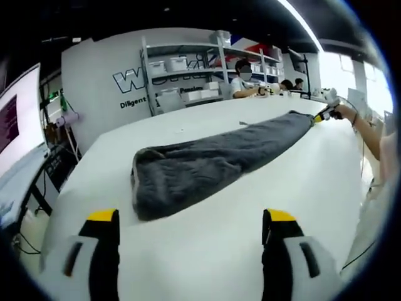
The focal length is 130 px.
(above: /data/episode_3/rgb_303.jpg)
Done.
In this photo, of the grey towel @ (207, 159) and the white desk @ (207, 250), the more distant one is the grey towel.
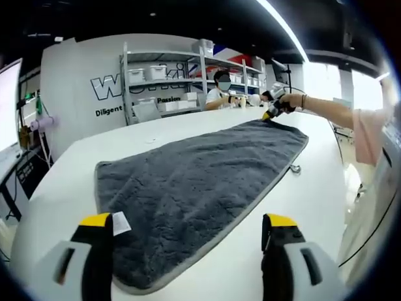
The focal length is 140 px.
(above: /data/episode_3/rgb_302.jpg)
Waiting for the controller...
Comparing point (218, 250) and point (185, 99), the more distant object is point (185, 99).
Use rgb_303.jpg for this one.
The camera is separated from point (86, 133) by 1813 millimeters.
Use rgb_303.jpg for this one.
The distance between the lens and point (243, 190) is 196 millimeters.
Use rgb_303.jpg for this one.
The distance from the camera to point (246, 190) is 195 millimeters.
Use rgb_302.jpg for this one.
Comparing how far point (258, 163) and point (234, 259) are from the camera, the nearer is point (234, 259).
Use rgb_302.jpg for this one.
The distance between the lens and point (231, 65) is 3066 millimeters.
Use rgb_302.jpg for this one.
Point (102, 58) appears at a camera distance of 1597 millimeters.
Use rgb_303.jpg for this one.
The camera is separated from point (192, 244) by 128 millimeters.
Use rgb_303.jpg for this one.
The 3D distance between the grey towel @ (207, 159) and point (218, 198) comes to 86 millimeters.
